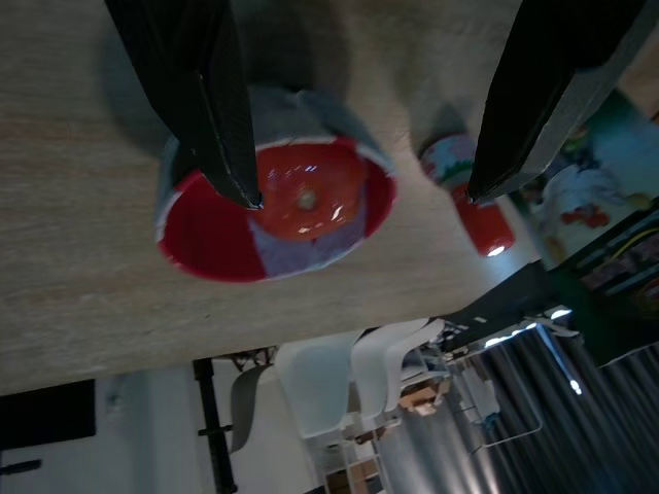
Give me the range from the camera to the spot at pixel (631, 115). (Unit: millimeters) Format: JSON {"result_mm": 288}
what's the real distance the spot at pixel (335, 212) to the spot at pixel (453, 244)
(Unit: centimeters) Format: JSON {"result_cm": 29.8}
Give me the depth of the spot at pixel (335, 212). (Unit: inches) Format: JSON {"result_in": 9.3}
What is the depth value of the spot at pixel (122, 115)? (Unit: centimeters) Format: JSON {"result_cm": 20.7}
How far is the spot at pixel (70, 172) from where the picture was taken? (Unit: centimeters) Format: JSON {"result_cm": 22.8}
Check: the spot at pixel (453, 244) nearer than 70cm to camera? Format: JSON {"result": true}
